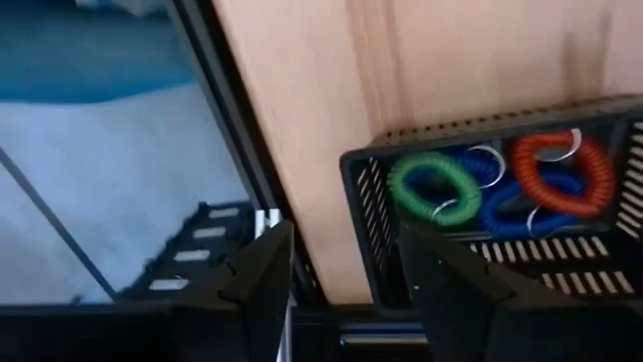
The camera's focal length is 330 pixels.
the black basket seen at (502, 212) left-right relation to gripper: right
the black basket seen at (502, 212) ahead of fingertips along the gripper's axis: 89 mm
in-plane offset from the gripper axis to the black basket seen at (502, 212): right: 105 mm; down: 36 mm
